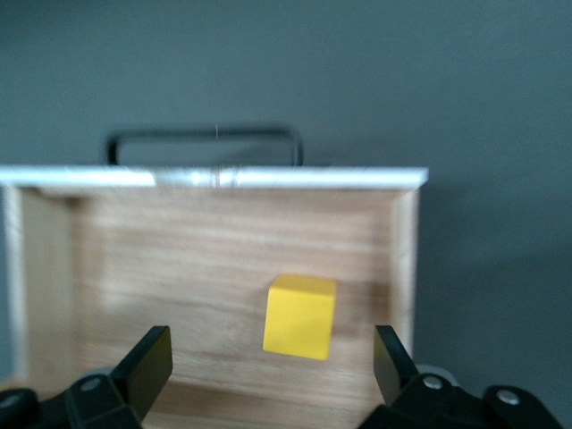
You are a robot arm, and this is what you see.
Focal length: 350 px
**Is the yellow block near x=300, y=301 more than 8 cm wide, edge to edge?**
no

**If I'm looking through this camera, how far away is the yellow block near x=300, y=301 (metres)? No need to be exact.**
around 0.27 m

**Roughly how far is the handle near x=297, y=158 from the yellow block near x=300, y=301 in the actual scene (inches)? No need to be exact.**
around 7 in

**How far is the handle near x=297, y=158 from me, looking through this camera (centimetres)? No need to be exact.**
around 39 cm

